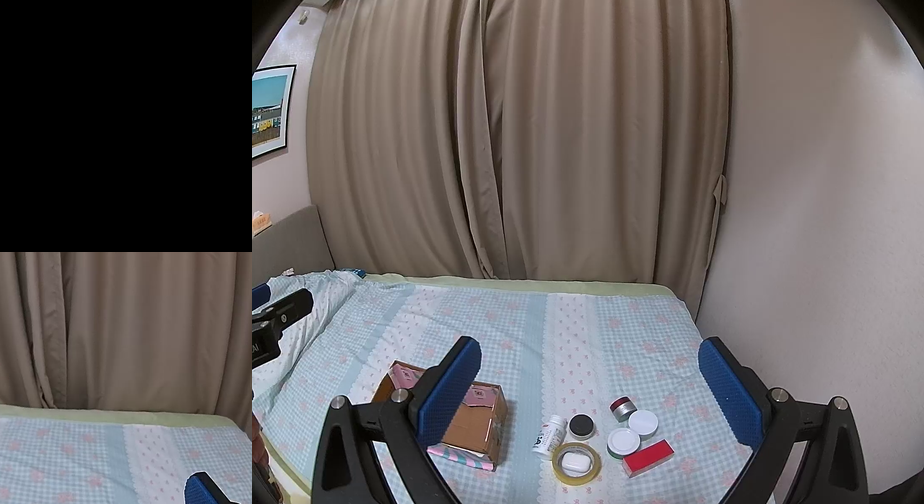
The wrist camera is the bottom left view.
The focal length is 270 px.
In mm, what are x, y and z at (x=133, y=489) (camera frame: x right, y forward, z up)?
(33, 787, -339)

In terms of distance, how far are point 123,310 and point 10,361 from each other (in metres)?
0.469

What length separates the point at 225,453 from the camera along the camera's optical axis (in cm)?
98.9

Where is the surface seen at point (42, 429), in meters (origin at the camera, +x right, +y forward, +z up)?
(-0.319, 0.983, -0.198)

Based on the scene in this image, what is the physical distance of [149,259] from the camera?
0.857 meters

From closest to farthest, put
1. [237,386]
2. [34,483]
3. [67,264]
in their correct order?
1. [34,483]
2. [67,264]
3. [237,386]

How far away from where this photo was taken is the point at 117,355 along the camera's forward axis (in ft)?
3.305

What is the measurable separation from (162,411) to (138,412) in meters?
0.097

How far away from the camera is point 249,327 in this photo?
3.183 feet

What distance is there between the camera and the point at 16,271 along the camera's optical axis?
849 mm

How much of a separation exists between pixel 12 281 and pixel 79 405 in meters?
0.567

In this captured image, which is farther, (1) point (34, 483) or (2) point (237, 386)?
(2) point (237, 386)

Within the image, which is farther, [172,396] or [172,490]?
[172,396]

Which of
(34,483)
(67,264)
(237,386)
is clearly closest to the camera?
(34,483)

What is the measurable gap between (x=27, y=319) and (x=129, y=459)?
61.9 centimetres

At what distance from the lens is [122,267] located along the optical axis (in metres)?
0.882

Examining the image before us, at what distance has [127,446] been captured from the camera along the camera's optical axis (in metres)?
0.965

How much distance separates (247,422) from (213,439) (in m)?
0.214

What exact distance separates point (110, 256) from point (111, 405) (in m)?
0.574

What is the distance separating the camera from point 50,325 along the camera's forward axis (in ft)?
3.125

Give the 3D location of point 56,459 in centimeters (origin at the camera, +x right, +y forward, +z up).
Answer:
(-23.0, 85.3, -27.1)

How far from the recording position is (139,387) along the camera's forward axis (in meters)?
1.050

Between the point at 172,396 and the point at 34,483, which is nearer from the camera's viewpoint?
the point at 34,483
